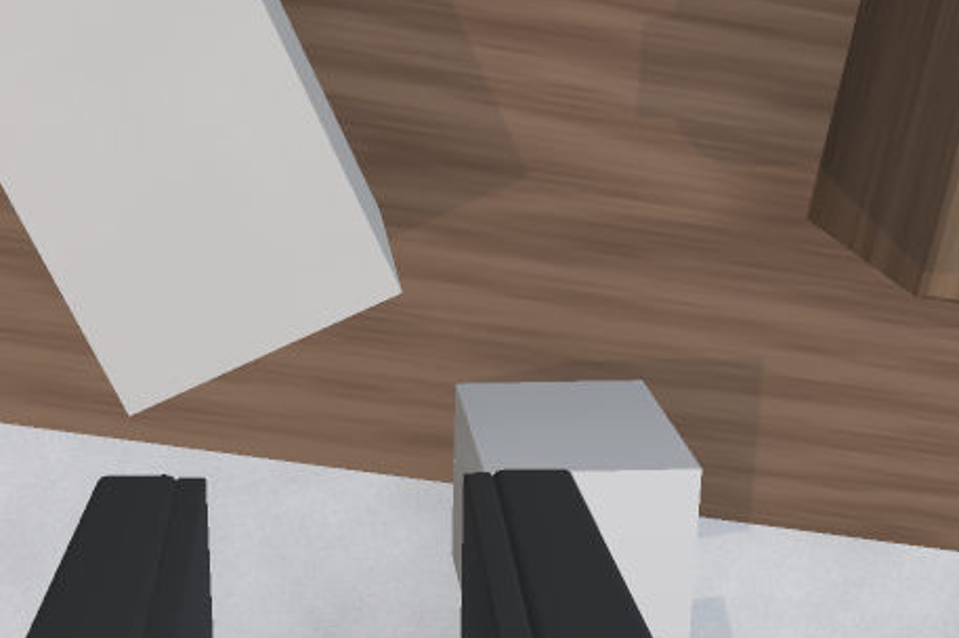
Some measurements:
1. Is the block at 611,475 positioned to the left or right of the gripper in this frame?
right
2. How far in the gripper's pointing direction does the block at 154,122 lie beyond the fingertips (inches)? Round it.
3 inches
3. By how much, and which way, is the block at 154,122 off to the side of the gripper (inches)? Round it.
left: 1 inch
4. Suppose you drive the end effector forward by 2 inches. Would you still come up short of the block at 611,475? Yes or no?
yes
5. Is moving up or moving down in the wrist cam view what aims the gripper at the block at 154,122?
up
